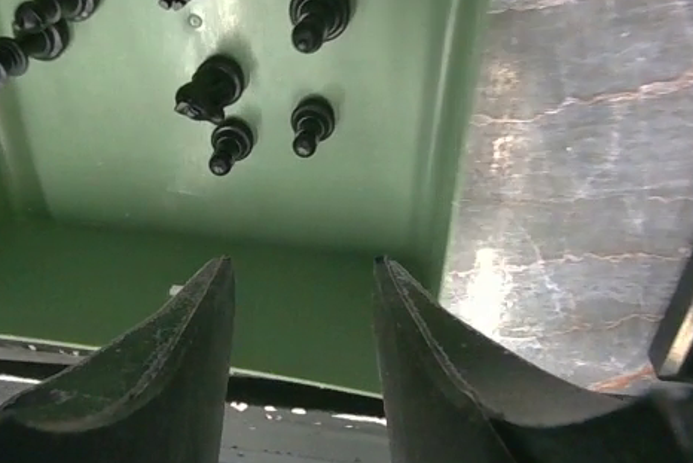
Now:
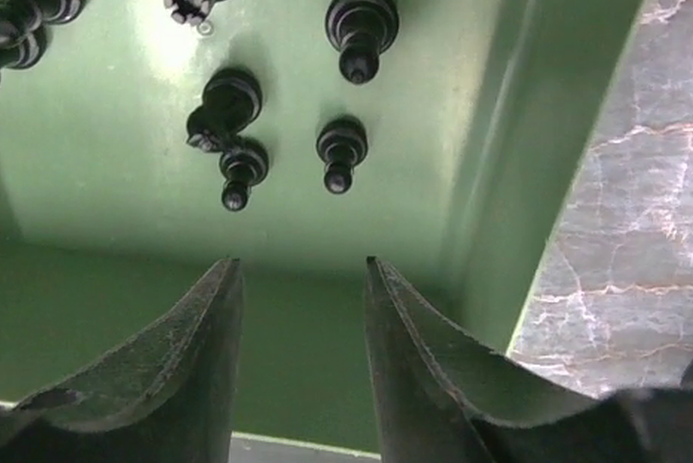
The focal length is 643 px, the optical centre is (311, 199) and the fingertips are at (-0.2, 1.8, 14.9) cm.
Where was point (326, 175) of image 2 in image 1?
[294, 140]
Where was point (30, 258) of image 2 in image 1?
[57, 234]
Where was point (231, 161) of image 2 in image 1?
[219, 136]
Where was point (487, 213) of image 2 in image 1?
[443, 181]
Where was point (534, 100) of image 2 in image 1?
[472, 75]
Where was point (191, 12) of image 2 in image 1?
out of view
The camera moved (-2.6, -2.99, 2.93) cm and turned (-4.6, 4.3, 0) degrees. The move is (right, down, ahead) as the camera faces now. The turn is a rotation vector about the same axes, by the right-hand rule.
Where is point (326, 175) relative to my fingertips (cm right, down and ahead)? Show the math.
In image 1: (294, 140)
Lens distortion: small
Corrected for the turn = (294, 140) rotated by (4.6, -4.3, 0) degrees = (245, 87)
Shift in y = 87 − 175 = -88 px
Pixels from centre = 87 − 199 = -112 px
Depth = (focal length × move down − pixels from centre × move ahead) ÷ shift = (643 × (-2.99) − (-112) × 2.93) ÷ (-88) = (-1922.57 − (-328.16)) ÷ (-88) = -1594.41 ÷ (-88) = 18.1 cm
Right of the camera = (x − centre x) × depth ÷ focal length = (326 − 311) × 18.1 ÷ 643 = 0.4 cm
Down from the camera = (y − centre y) × depth ÷ focal length = (175 − 199) × 18.1 ÷ 643 = -0.7 cm
From the fingertips = (right, down, depth) − fingertips = (0.4, -0.7, 18.1) − (-0.2, 1.8, 14.9) = (0.6, -2.5, 3.2) cm
Is that point where the fingertips would close? no
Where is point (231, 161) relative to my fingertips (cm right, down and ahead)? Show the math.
In image 1: (219, 136)
Lens distortion: small
Corrected for the turn = (219, 136) rotated by (4.6, -4.3, 0) degrees = (168, 82)
Shift in y = 82 − 161 = -79 px
Pixels from centre = 82 − 199 = -117 px
Depth = (focal length × move down − pixels from centre × move ahead) ÷ shift = (643 × (-2.99) − (-117) × 2.93) ÷ (-79) = (-1922.57 − (-342.81)) ÷ (-79) = -1579.76 ÷ (-79) = 20.0 cm
Right of the camera = (x − centre x) × depth ÷ focal length = (231 − 311) × 20.0 ÷ 643 = -2.5 cm
Down from the camera = (y − centre y) × depth ÷ focal length = (161 − 199) × 20.0 ÷ 643 = -1.2 cm
From the fingertips = (right, down, depth) − fingertips = (-2.5, -1.2, 20.0) − (-0.2, 1.8, 14.9) = (-2.3, -3.0, 5.1) cm
Is that point where the fingertips would close? no
